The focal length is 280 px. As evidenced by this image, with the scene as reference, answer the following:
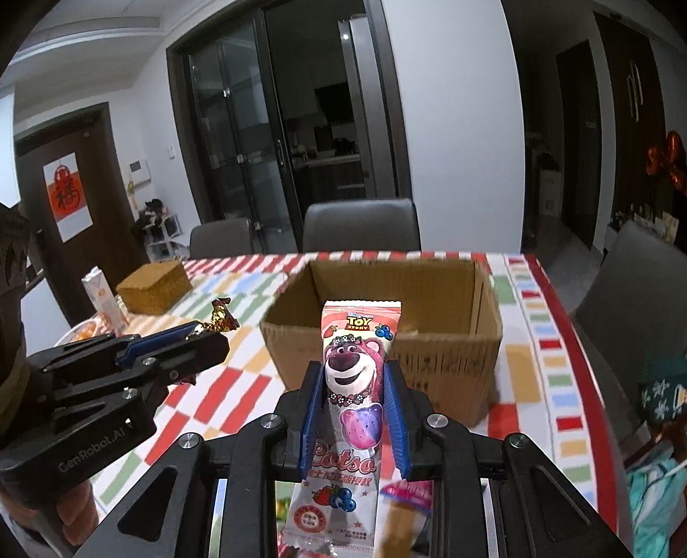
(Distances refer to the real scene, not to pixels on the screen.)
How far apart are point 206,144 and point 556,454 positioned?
90.47 inches

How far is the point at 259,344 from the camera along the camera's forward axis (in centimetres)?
48.1

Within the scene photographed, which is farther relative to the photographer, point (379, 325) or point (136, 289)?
point (136, 289)

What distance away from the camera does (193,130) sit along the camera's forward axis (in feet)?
5.374

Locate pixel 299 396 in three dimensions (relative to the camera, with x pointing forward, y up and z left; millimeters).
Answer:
(90, -40, 16)

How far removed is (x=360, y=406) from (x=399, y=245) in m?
0.731

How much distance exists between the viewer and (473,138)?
109.9 cm

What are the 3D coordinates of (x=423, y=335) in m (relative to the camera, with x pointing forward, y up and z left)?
(0.215, -0.046, -0.065)

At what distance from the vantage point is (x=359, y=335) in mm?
127

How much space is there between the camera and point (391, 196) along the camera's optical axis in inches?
60.05

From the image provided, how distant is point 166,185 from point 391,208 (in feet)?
6.550

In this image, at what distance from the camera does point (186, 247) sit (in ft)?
6.303

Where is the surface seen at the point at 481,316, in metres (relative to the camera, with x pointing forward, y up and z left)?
(0.297, -0.042, -0.162)

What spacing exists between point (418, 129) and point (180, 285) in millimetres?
1204

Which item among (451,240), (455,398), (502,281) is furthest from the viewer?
(451,240)

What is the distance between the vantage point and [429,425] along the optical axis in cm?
7.2

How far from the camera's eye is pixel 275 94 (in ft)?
4.506

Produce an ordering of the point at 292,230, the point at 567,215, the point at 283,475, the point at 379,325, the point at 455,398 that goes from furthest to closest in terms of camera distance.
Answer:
the point at 567,215, the point at 292,230, the point at 455,398, the point at 379,325, the point at 283,475

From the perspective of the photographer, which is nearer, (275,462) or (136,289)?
(275,462)

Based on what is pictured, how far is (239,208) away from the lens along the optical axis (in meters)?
1.911

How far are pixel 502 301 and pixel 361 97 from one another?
4.771ft

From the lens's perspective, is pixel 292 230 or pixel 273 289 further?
pixel 292 230

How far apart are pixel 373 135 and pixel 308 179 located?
2.276 m
